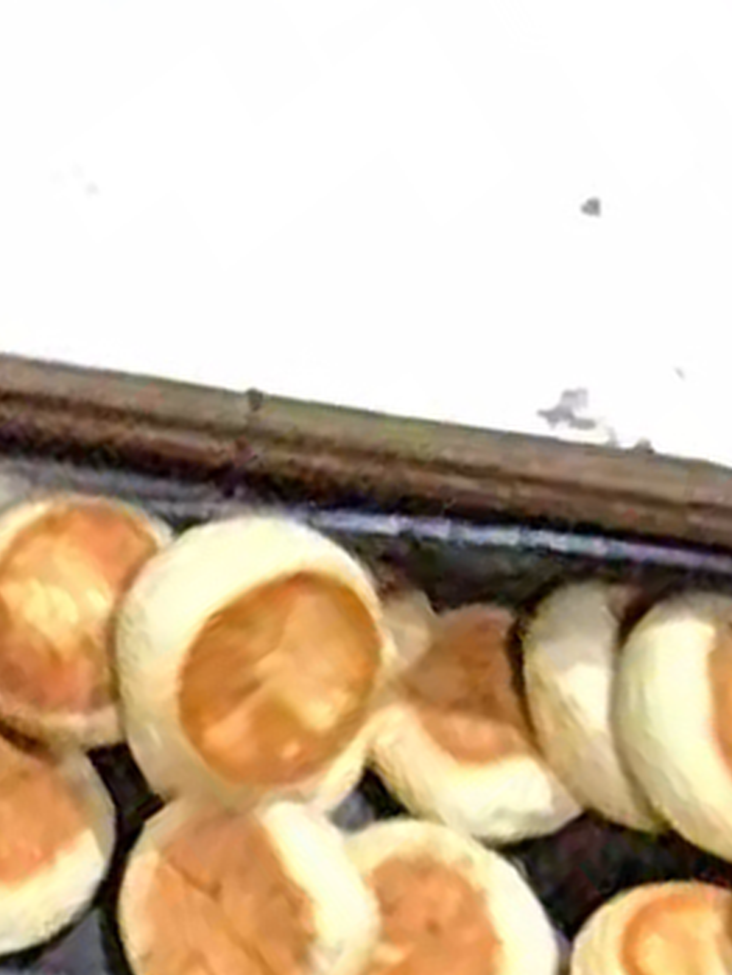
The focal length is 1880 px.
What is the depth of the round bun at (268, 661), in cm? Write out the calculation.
Edge pixels: (251, 513), (251, 804)
Actual span ~ 10.2 cm
Span in the image = 804 - 513 = 291 px
Distance = focal length * actual span / span in the image = 1880 * 10.2 / 291 = 65.9 cm
